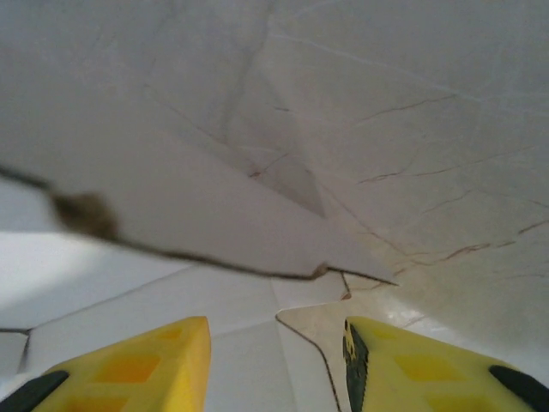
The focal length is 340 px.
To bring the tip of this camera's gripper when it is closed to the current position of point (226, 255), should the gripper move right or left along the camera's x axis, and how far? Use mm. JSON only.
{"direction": "left", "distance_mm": 18}

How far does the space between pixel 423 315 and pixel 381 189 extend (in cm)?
4.0

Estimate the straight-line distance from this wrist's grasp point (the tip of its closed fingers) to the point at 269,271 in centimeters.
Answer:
3.2

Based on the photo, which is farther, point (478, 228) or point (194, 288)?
point (194, 288)

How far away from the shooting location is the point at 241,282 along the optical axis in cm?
13.2

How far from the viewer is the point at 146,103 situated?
0.433 ft

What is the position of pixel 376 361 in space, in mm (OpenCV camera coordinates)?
(21, 31, 67)

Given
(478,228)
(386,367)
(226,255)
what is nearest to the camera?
(386,367)

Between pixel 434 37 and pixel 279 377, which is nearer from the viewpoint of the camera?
pixel 434 37

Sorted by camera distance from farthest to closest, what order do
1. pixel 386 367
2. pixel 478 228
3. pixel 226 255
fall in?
pixel 226 255
pixel 478 228
pixel 386 367

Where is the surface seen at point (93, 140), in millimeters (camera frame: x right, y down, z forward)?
(-76, -29, 144)

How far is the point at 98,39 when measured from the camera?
136mm

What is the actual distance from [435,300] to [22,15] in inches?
8.25

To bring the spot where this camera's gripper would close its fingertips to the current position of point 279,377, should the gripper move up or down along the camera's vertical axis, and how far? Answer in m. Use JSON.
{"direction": "down", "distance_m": 0.033}

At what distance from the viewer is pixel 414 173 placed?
0.089 meters

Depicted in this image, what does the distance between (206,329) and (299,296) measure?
4.1 centimetres

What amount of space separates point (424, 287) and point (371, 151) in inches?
1.64

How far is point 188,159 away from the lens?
0.127 meters

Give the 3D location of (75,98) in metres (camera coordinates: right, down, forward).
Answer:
(-0.088, -0.049, 0.150)

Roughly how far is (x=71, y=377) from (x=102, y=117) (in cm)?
11.3

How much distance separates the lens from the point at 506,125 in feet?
0.252

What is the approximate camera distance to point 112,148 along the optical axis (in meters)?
0.140

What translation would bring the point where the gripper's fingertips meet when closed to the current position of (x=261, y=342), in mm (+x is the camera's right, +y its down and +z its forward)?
(-5, 19, 42)

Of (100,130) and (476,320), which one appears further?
(100,130)

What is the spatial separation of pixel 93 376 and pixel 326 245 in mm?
72

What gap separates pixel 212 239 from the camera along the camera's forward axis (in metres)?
0.128

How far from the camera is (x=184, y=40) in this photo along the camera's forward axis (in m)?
0.115
